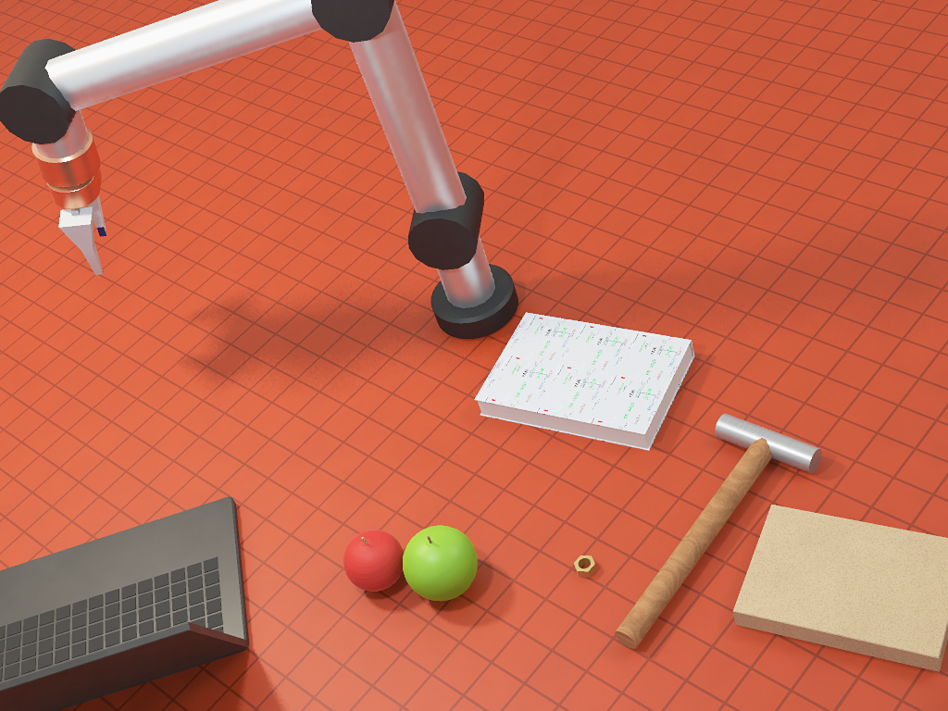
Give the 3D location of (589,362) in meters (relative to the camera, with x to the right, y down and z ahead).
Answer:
(0.130, 0.008, 1.573)

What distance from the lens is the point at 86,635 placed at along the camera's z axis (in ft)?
4.916

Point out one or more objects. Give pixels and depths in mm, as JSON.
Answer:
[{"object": "laptop", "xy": [121, 608], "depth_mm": 1512}, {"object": "hammer", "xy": [715, 516], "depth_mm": 1389}]

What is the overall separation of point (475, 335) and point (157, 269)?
20.54 inches

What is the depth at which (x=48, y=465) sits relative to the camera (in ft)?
5.637

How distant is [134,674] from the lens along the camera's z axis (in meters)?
1.390

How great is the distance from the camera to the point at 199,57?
144.6 centimetres

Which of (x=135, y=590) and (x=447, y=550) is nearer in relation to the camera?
(x=447, y=550)

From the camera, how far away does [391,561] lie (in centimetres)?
142.5

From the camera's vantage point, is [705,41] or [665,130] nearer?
[665,130]

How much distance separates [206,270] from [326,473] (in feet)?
1.477

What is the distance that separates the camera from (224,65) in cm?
228.0

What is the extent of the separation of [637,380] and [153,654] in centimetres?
58.7

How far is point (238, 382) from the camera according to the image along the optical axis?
1737 mm

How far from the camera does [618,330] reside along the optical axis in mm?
1596

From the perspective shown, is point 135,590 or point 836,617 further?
point 135,590

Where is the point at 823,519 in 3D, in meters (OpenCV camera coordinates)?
(0.339, 0.159, 1.354)

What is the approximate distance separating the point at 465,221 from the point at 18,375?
0.682 m
